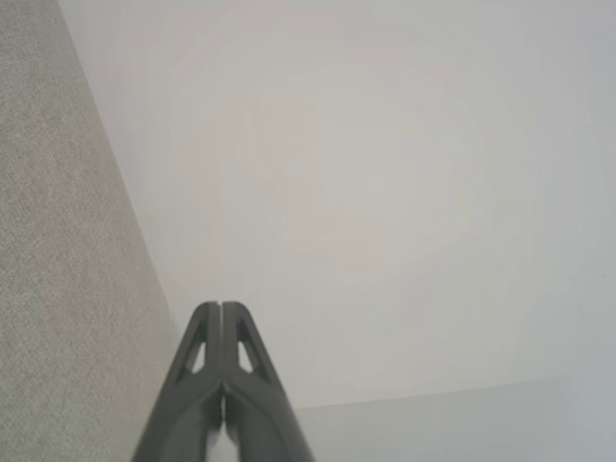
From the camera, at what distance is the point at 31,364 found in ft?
0.59

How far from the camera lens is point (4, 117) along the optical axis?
0.644 ft

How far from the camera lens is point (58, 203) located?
232 millimetres

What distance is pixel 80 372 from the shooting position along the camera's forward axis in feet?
0.71

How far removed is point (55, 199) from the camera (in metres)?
0.23

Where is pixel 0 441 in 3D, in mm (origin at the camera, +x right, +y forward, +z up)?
(-123, 152, -86)

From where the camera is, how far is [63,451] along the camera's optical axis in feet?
0.62

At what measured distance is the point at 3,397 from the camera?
0.524ft

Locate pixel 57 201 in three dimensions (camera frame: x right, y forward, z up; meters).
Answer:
(-0.145, 0.230, 0.018)

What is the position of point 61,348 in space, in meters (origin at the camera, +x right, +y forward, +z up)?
(-0.127, 0.205, -0.061)

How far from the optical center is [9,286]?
177 millimetres

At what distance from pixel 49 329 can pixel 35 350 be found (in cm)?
1.6

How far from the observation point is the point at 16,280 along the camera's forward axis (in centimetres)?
18.3
